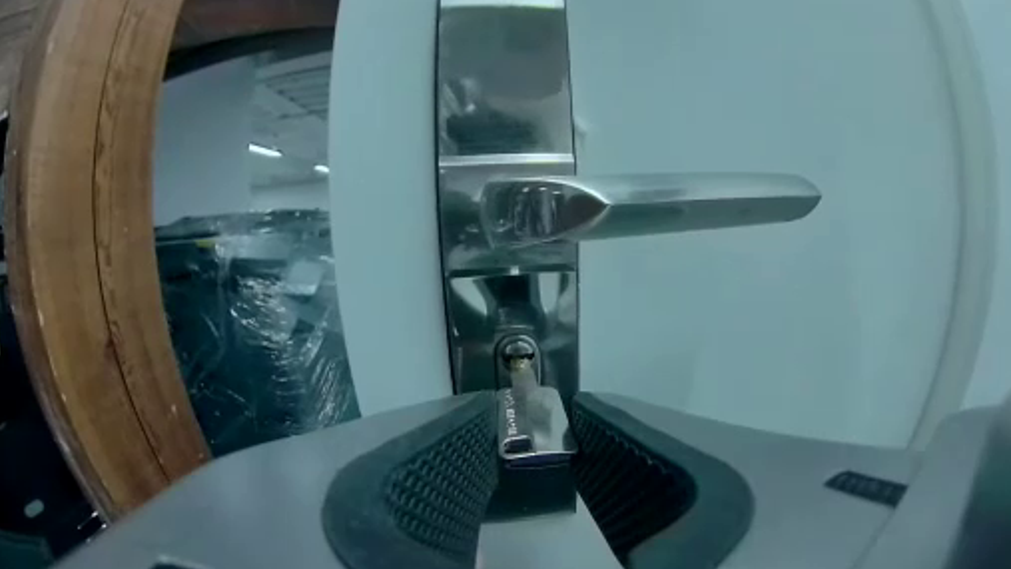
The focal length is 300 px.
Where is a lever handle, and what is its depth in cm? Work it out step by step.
Pixel: (686, 206)
Edge pixels: (646, 173), (652, 235)
Apparent span = √((652 − 646)² + (235 − 173)²) = 62 px
Physical span ≈ 1.8 cm
Depth = focal length × physical span ÷ apparent span = 300 × 1.8 ÷ 62 = 8.7 cm
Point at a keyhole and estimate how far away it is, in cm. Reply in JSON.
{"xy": [513, 352], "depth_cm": 14.1}
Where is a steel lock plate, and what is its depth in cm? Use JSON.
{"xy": [505, 58], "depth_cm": 13.0}
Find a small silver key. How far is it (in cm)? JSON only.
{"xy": [527, 412], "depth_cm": 9.9}
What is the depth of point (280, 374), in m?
0.560
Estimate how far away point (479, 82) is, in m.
0.129
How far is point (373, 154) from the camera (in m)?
0.129
